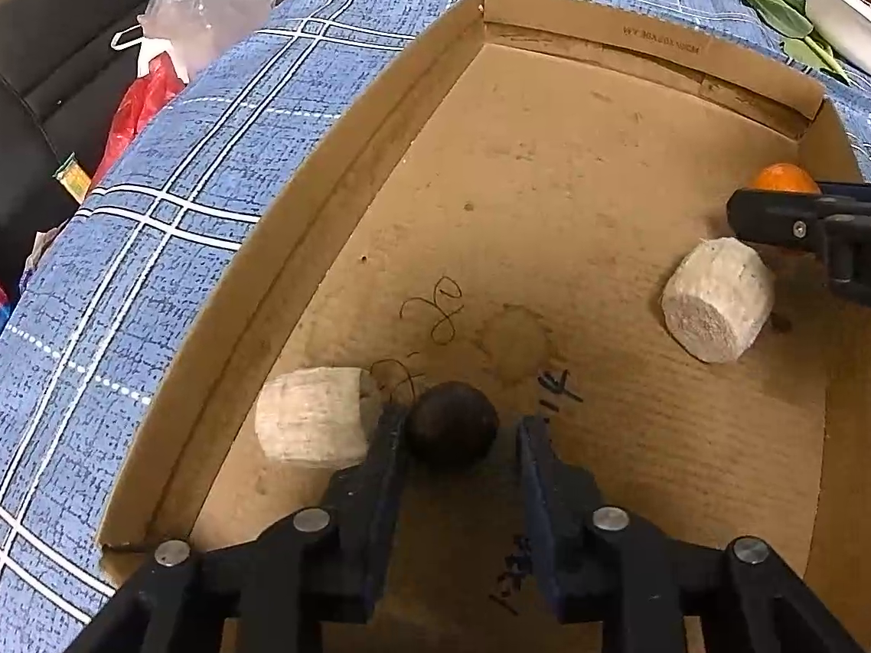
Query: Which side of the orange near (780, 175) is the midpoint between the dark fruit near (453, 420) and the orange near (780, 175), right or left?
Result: left
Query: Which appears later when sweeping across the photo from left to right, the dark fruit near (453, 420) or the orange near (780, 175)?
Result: the orange
